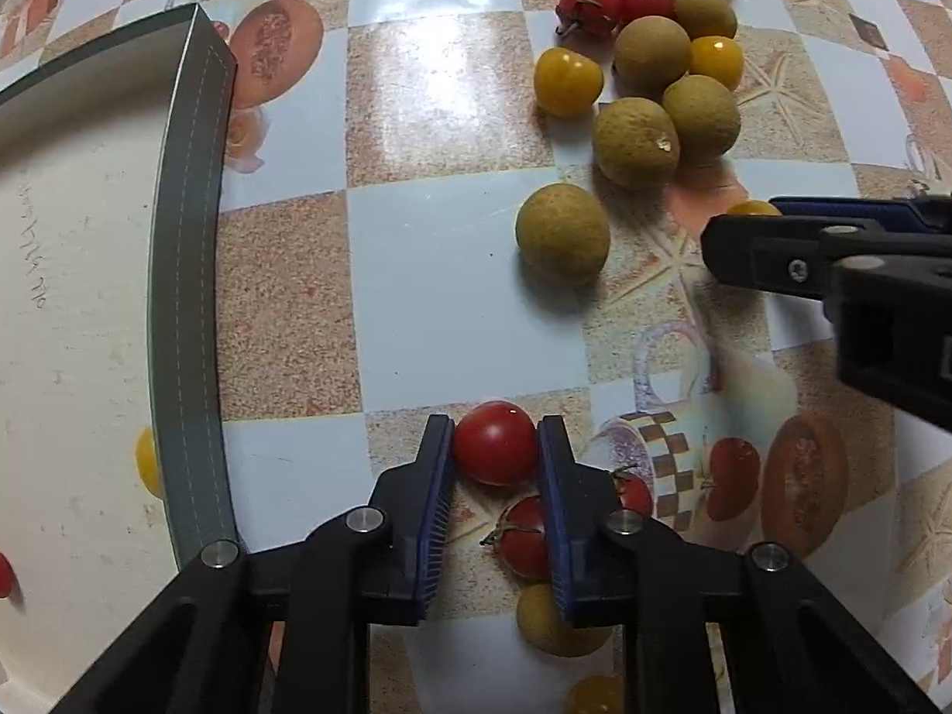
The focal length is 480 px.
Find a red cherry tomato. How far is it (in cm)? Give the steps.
Location: (496, 443)
Edge pixels: (495, 399), (495, 487)
Size in the image = 487 - 399 = 88 px
True size ≈ 2.2 cm
Distance = focal length · true size / size in the image = 480 · 2.2 / 88 = 12.0 cm
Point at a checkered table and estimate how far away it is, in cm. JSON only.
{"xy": [431, 89], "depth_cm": 14.3}
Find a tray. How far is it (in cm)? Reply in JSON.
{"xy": [187, 259], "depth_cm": 11.1}
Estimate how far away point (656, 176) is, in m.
0.124
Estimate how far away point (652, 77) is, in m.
0.133
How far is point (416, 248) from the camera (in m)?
0.135
